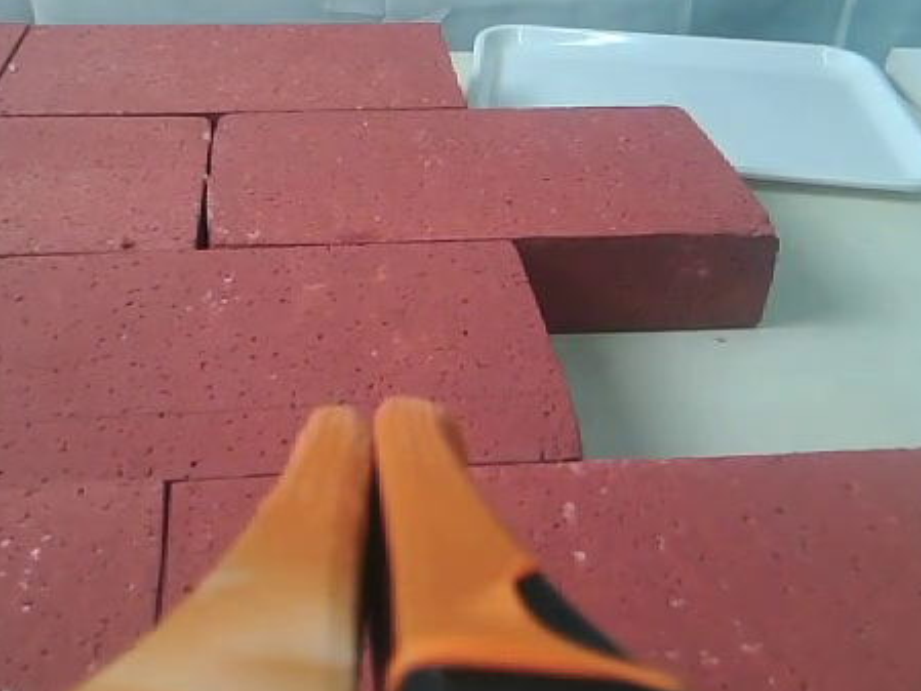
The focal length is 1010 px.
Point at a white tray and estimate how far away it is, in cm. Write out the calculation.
Location: (792, 111)
Endpoints: (471, 84), (918, 124)
Size in the image = √((918 - 471)² + (124 - 84)²) = 449 px
Real size ≈ 26.7 cm
Depth = focal length · real size / size in the image = 1010 · 26.7 / 449 = 60.1 cm
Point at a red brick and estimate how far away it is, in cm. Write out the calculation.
Location: (638, 232)
Endpoints: (210, 220), (768, 220)
Size in the image = 768 - 210 = 558 px
Real size ≈ 23.1 cm
Depth = focal length · real size / size in the image = 1010 · 23.1 / 558 = 41.8 cm
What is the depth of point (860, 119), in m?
0.628
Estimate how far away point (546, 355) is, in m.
0.340
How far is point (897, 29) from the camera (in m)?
0.774
